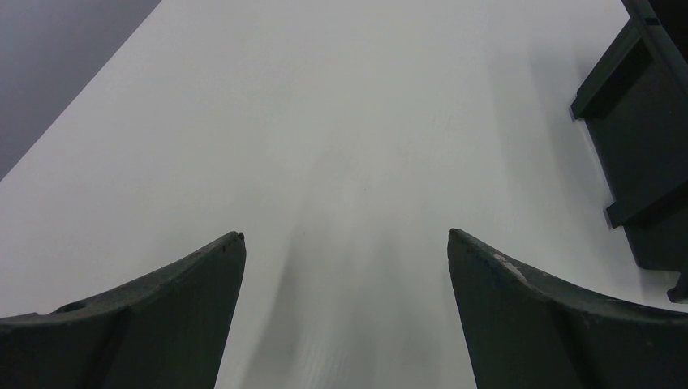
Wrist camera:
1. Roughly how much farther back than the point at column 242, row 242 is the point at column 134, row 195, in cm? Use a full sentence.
From the viewpoint, the point at column 134, row 195 is farther than the point at column 242, row 242 by approximately 8.3 cm.
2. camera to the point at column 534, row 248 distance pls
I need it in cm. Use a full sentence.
Along the camera's viewing axis, the point at column 534, row 248 is 21.2 cm out.
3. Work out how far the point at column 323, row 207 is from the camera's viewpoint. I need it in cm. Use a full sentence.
The depth at the point at column 323, row 207 is 22.7 cm.
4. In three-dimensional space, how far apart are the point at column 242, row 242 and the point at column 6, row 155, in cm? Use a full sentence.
As the crow flies, the point at column 242, row 242 to the point at column 6, row 155 is 23.4 cm.
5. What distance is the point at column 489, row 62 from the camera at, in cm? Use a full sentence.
The distance from the camera to the point at column 489, row 62 is 29.7 cm.
